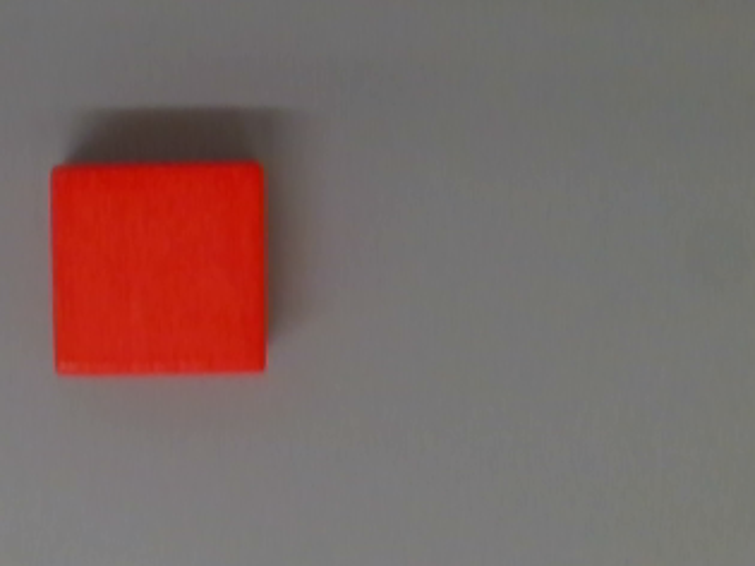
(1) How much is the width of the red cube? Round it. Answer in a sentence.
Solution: It measures about 4 cm.
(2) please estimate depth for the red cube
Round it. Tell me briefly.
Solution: 31 cm or so.
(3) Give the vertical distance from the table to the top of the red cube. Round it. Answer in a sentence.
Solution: Its top is 2 cm up.
